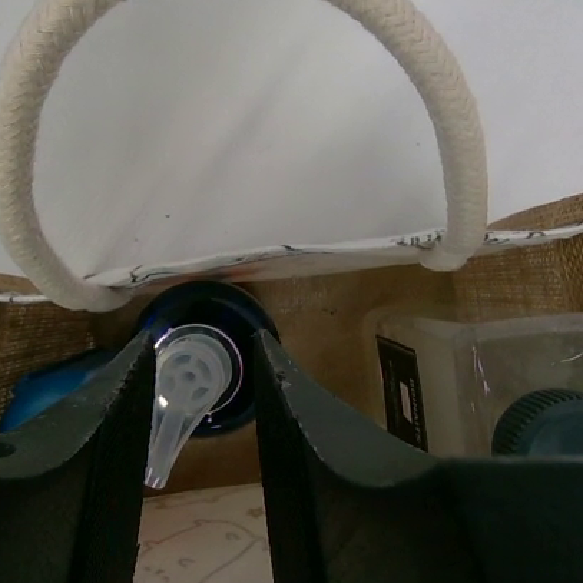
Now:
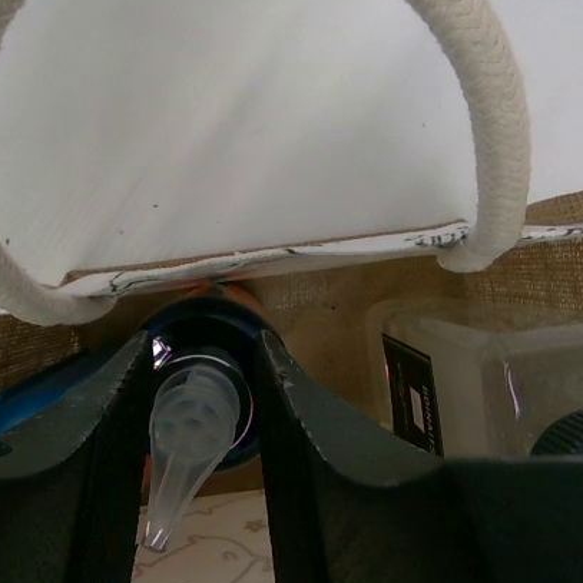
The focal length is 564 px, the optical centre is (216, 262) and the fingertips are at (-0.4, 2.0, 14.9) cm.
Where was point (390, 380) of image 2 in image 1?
[383, 378]
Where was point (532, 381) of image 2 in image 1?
[499, 365]
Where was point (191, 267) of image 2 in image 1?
[201, 260]
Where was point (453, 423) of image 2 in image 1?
[433, 407]
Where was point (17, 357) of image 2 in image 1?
[41, 348]
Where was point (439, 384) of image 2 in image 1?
[422, 374]
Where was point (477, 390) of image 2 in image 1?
[451, 374]
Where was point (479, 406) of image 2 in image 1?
[454, 389]
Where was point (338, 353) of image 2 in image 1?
[337, 355]
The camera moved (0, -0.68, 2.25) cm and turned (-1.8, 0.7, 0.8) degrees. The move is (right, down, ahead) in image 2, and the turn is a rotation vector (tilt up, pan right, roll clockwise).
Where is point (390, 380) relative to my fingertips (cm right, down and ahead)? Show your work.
In image 1: (383, 378)
Lens distortion: small
Without the rotation = (383, 378) rotated by (1.8, -0.7, -0.8) degrees = (376, 357)
Disparity in y = 357 − 380 = -23 px
Pixels from centre = 357 − 262 = 95 px
Depth = (focal length × move down − pixels from centre × move ahead) / disparity = (564 × (-0.68) − 95 × 2.25) / (-23) = (-383.52 − 213.75) / (-23) = -597.27 / (-23) = 26.0 cm
Right of the camera = (x − centre x) × depth / focal length = (390 − 216) × 26.0 / 564 = 8.0 cm
Down from the camera = (y − centre y) × depth / focal length = (380 − 262) × 26.0 / 564 = 5.4 cm
Offset = (right, down, depth) − fingertips = (8.0, 5.4, 26.0) − (-0.4, 2.0, 14.9) = (8.4, 3.4, 11.1) cm
Would closing now pinch that exact spot? no
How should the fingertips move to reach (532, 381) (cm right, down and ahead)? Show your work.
In image 1: (499, 365)
Lens distortion: small
Without the rotation = (499, 365) rotated by (1.8, -0.7, -0.8) degrees = (490, 342)
Disparity in x = 490 − 532 = -42 px
Pixels from centre = 490 − 216 = 274 px
Depth = (focal length × move right − pixels from centre × move ahead) / disparity = (564 × 0 − 274 × 2.25) / (-42) = (0 − 616.5) / (-42) = -616.5 / (-42) = 14.7 cm
Right of the camera = (x − centre x) × depth / focal length = (532 − 216) × 14.7 / 564 = 8.2 cm
Down from the camera = (y − centre y) × depth / focal length = (381 − 262) × 14.7 / 564 = 3.1 cm
Offset = (right, down, depth) − fingertips = (8.2, 3.1, 14.7) − (-0.4, 2.0, 14.9) = (8.6, 1.1, -0.2) cm
Would closing now pinch that exact spot? no
